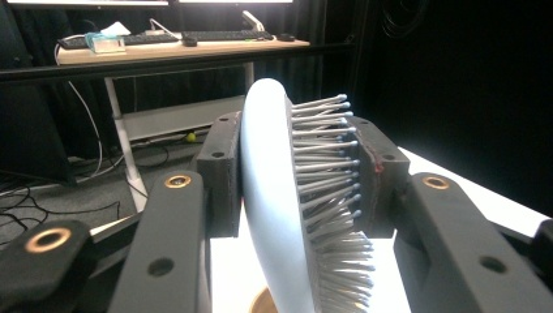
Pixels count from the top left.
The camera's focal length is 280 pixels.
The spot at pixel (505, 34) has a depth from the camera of 37 inches.
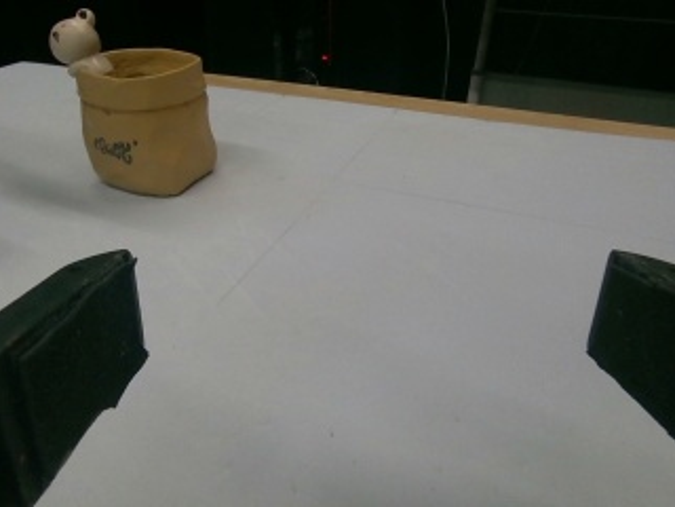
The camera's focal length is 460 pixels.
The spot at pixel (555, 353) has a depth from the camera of 7 inches.
